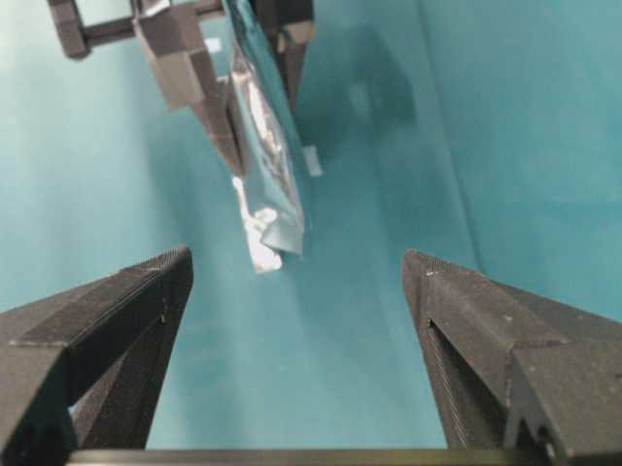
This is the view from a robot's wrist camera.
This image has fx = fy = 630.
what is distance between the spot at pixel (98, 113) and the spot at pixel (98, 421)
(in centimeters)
28.1
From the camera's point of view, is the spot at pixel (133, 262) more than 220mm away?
Yep.
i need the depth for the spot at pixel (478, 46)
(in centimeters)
39.0
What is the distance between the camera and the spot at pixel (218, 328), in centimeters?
35.9
